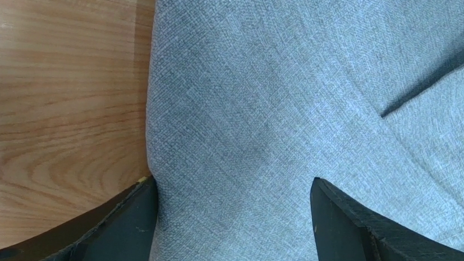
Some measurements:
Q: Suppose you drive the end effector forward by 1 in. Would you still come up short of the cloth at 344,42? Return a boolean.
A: true
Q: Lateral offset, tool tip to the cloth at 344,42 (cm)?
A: 5.2 cm to the right
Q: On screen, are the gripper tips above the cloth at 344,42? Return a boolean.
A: false
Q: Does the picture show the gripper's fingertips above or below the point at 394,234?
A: above
